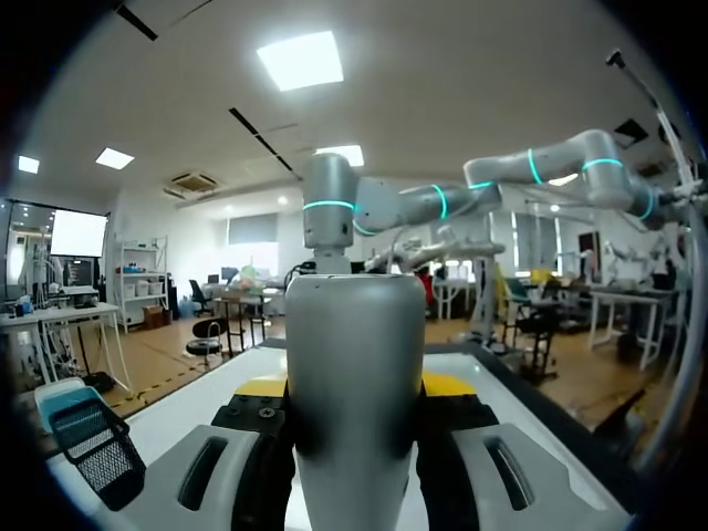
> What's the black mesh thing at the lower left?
It looks like a small black plastic basket with a perforated mesh pattern.
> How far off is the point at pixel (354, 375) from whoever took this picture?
0.2 feet
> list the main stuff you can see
robot arm, gripper, white table, black mesh basket, desks, stools, shelf, ceiling lights
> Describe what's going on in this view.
A fisheye view of a bright robotics lab, with a large grey robot arm with glowing cyan rings reaching from the middle to the right. A gripper with black and yellow parts sits at the bottom over a white table. Desks, stools, shelves and other equipment fill the room behind.
